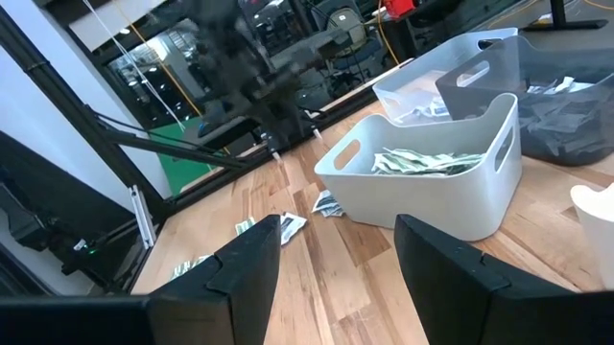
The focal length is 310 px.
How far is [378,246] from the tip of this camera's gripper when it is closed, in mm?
242

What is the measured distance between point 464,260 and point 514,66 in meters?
0.483

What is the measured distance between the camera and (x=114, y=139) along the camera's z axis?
2.137ft

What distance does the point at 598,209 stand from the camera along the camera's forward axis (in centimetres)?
17.1

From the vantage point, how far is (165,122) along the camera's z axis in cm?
349.3

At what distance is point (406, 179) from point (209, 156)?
1.826 feet

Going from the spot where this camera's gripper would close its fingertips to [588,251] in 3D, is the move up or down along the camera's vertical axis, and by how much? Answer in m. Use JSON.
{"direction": "down", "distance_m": 0.040}

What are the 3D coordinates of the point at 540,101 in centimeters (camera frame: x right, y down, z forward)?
(21.5, -6.8, 28.9)

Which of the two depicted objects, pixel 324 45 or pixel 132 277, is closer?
pixel 132 277

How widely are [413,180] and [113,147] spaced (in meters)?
0.650

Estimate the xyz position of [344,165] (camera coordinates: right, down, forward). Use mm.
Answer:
(44, -11, 430)

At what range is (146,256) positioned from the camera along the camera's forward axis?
2.055ft

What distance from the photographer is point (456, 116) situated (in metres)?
0.412

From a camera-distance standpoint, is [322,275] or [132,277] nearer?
[322,275]

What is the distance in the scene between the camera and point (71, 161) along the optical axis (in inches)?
114.21

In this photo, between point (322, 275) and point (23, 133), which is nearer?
point (322, 275)

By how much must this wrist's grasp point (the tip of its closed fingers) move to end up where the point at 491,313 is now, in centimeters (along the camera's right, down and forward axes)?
(2.3, 0.8, -5.2)

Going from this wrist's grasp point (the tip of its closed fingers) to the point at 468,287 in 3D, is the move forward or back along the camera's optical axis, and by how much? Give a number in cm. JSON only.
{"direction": "back", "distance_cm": 4.5}

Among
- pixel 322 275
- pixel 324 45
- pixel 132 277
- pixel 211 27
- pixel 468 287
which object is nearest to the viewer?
pixel 468 287

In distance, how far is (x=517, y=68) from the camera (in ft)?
1.451

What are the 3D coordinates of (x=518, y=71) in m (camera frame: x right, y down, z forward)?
(0.298, -0.148, 0.444)

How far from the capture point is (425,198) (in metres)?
0.274

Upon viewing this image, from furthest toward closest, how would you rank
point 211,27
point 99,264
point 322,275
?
point 99,264, point 211,27, point 322,275

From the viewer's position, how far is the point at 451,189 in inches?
9.82

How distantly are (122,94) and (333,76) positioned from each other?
7.450 ft

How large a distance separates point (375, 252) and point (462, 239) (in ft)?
0.289

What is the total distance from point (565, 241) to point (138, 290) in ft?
1.903
